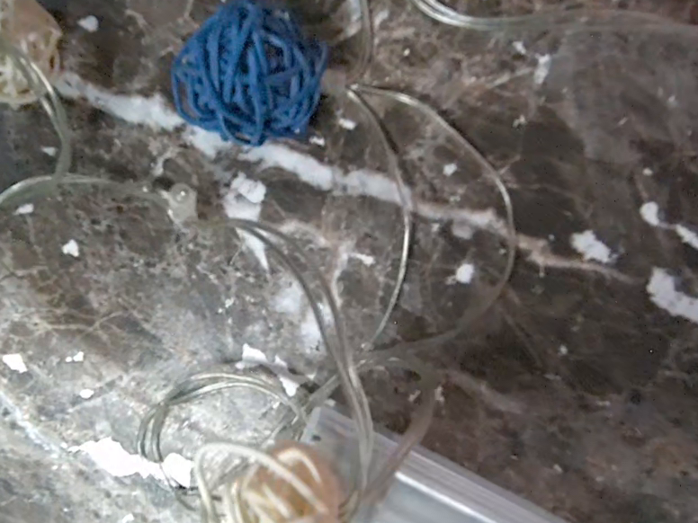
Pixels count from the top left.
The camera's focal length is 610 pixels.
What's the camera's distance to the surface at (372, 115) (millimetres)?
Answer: 143
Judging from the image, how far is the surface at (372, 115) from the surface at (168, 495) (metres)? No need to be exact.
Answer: 0.10
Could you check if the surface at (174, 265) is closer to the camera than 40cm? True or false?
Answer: True.
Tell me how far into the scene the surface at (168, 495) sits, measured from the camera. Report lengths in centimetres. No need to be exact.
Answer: 15
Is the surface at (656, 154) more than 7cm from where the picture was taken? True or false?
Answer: True.
